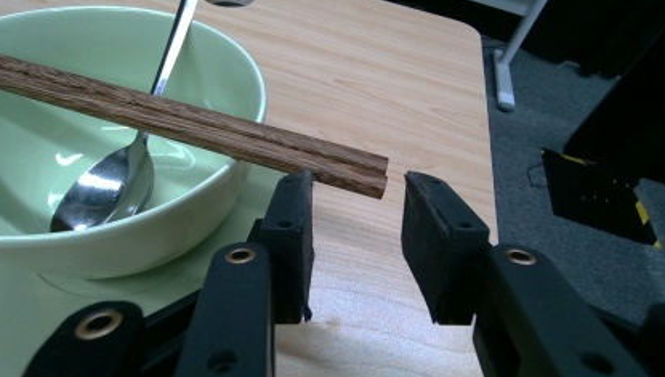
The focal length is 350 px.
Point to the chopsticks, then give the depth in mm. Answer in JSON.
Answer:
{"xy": [189, 117], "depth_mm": 97}

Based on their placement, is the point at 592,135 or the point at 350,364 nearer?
the point at 350,364

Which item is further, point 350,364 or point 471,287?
point 350,364

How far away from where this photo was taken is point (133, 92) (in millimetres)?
98

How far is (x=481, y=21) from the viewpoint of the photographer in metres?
1.750

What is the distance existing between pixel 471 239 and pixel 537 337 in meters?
0.024

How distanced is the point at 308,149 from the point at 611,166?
1.339 m

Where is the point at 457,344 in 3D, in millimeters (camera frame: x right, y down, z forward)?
(56, 69, 155)

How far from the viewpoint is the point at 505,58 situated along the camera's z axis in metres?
1.581

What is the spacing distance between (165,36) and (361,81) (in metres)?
0.150

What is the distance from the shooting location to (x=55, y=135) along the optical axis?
15.9cm

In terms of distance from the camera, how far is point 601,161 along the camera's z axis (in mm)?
1138

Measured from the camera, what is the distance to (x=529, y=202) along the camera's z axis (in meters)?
1.117

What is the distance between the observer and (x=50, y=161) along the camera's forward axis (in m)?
0.159

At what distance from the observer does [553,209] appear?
110.4 cm

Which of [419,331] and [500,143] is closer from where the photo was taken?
[419,331]

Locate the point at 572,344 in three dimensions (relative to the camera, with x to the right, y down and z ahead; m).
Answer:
(0.034, 0.022, 0.049)

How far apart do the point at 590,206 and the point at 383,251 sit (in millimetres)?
1232
